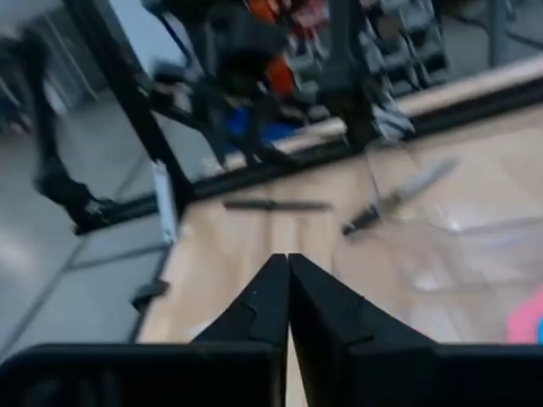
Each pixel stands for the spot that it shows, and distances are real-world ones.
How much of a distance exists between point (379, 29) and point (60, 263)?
2.74 meters

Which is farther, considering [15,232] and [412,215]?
[15,232]

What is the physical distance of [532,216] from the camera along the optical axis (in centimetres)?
42.9

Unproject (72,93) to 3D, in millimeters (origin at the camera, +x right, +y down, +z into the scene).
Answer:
(-2910, -1616, 5063)

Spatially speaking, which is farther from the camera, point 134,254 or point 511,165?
point 134,254

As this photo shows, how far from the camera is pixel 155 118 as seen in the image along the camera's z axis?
0.65 m

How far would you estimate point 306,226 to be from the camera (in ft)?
1.83

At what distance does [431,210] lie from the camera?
492 mm

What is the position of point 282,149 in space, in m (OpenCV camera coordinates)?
(0.021, -0.114, 0.767)

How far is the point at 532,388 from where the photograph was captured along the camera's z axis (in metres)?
0.04

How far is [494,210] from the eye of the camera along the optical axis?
0.45 m

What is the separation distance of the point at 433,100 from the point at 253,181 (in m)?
0.38

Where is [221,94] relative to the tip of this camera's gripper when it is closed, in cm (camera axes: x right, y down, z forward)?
(-5.7, -13.2, 26.2)

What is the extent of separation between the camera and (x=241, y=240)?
585 mm

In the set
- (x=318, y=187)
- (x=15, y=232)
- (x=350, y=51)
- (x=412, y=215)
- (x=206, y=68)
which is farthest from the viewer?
(x=15, y=232)

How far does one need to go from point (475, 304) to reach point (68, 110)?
19.779 ft

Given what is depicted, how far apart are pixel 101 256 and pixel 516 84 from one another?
8.489 feet

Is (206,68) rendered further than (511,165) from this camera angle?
No

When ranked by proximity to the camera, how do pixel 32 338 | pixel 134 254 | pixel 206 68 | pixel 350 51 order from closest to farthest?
pixel 206 68 < pixel 350 51 < pixel 32 338 < pixel 134 254

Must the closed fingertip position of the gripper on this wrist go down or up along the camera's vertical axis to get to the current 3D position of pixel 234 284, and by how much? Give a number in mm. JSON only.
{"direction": "down", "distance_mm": 95}

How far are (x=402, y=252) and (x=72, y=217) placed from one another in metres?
0.68

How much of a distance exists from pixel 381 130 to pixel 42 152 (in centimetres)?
65.9

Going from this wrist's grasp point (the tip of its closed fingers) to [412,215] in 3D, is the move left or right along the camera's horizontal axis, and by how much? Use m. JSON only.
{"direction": "right", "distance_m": 0.185}

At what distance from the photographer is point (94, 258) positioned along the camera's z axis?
2.54m

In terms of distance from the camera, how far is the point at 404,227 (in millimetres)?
484

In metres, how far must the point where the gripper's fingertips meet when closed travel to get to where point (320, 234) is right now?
0.43

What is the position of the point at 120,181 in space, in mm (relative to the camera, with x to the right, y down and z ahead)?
(-1341, -196, 3106)
